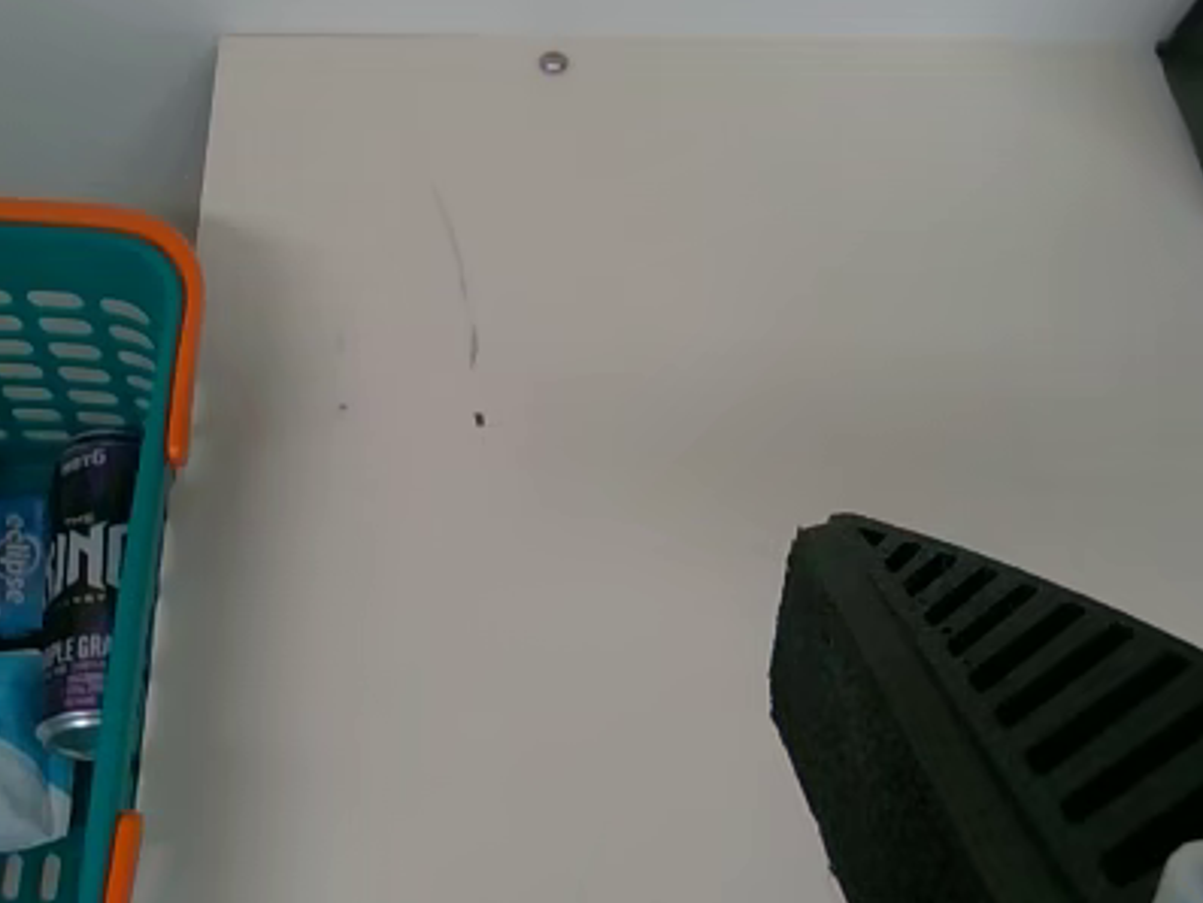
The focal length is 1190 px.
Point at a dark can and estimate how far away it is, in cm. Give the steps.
Location: (89, 507)
Edge pixels: (53, 751), (101, 430)
Size in pixels = √((101 − 53)² + (751 − 430)²) = 325 px
Real size ≈ 15.8 cm
Depth = focal length × real size ÷ size in pixels = 1190 × 15.8 ÷ 325 = 57.9 cm
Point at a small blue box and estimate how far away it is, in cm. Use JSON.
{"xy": [10, 516], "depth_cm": 61.3}
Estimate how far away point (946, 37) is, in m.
0.606
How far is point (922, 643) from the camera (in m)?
0.093
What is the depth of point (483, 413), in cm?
50.5
